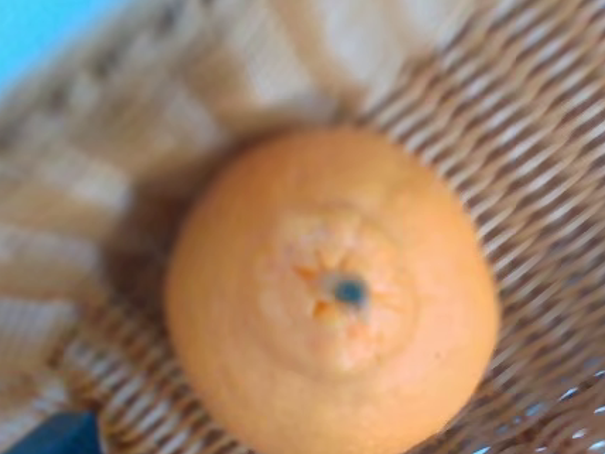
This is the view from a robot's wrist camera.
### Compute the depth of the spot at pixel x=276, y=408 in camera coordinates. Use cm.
19.9 centimeters.

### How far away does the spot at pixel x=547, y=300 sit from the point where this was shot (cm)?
25.5 centimeters.

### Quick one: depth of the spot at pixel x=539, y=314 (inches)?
10.1 inches.

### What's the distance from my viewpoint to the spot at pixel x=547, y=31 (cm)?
24.6 centimeters.

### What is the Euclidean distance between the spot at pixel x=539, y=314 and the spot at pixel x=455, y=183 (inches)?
1.9 inches.

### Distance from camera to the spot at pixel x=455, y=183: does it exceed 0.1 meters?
Yep.

